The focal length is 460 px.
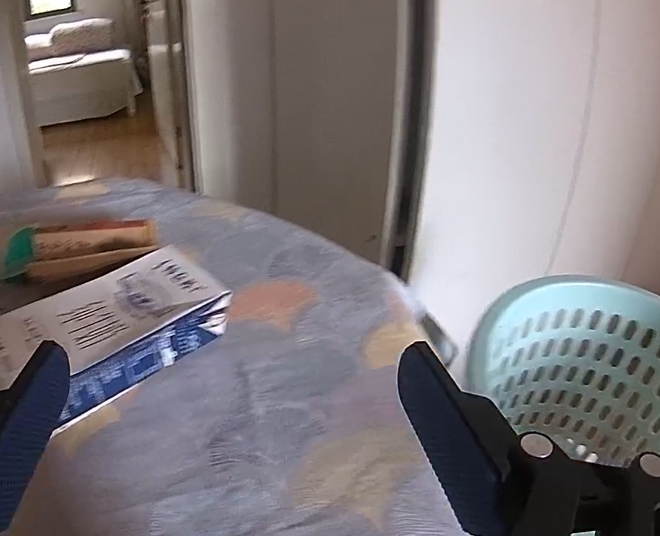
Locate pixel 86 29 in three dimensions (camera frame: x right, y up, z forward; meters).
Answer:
(-2.231, 2.265, 3.529)

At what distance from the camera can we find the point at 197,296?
0.242m

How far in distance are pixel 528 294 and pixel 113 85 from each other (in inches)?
142.59

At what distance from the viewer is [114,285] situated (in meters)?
0.235

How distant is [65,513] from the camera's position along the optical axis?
0.532 ft

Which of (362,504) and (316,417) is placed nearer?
(362,504)

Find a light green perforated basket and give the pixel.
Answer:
[623, 388]

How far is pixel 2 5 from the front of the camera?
1495mm

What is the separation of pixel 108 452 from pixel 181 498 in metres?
0.046

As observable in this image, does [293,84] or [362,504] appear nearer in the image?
[362,504]

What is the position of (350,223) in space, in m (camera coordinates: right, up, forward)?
(0.034, 0.072, 0.750)

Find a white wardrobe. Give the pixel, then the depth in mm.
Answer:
(615, 41), 602 mm

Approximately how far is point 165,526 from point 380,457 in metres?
0.103

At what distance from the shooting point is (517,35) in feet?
1.676

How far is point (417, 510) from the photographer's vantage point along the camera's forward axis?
0.186 m

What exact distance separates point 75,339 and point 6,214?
0.257 meters

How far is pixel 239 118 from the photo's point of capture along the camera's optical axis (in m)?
1.017

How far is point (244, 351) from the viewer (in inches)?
10.32
